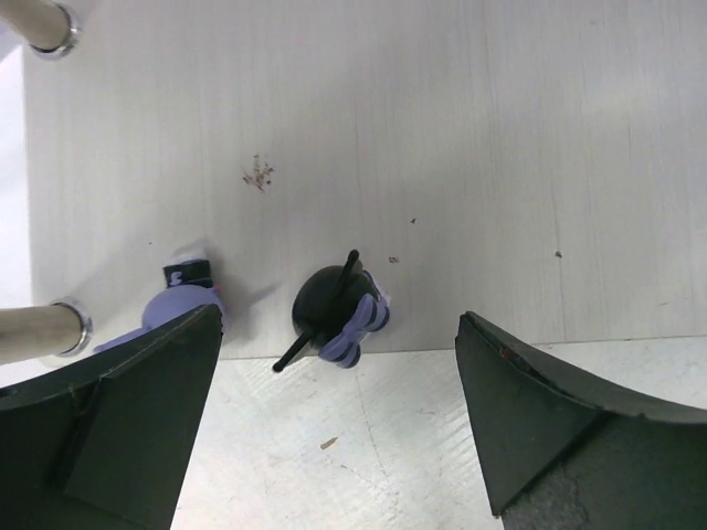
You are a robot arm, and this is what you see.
| viewer distance to the spot at pixel (521, 360) (inches) | 3.8 |
| the spot at pixel (316, 330) camera distance (inches) | 6.5 |
| proximity winner the spot at pixel (245, 264) vs the spot at pixel (23, 404) | spot at pixel (23, 404) |
| the spot at pixel (293, 19) camera distance (inches) | 8.4 |
| the spot at pixel (23, 404) distance from the spot at pixel (293, 19) (inches) | 8.1 |
